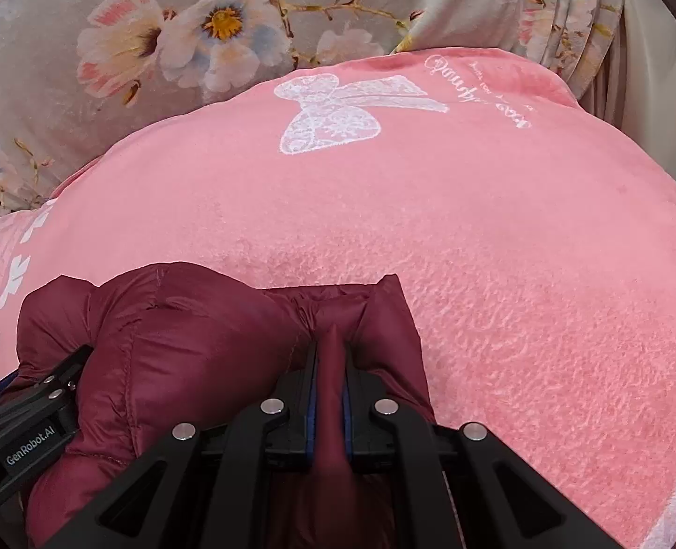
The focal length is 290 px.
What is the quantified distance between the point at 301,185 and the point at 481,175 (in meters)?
0.146

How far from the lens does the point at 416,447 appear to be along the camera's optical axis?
6.0 cm

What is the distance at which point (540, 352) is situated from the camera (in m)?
0.111

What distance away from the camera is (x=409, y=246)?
165 millimetres

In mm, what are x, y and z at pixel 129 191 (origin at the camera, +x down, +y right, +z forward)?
(-103, -254, 275)

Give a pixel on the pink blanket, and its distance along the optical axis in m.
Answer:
[470,253], 0.156 m

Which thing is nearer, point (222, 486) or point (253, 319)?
point (222, 486)

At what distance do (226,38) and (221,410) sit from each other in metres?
0.504

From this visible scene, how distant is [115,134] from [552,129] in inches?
27.67

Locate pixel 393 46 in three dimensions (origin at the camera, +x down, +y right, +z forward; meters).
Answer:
(-0.419, 0.106, 0.399)

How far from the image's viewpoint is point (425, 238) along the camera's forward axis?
0.168 metres

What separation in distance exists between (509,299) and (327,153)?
194mm

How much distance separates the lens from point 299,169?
0.773 feet

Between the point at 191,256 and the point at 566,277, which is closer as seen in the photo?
the point at 566,277

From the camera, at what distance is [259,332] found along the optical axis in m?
0.106

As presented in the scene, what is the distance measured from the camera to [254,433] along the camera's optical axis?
0.209 ft

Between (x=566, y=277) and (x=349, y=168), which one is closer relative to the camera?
(x=566, y=277)

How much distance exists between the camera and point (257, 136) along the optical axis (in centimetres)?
29.0
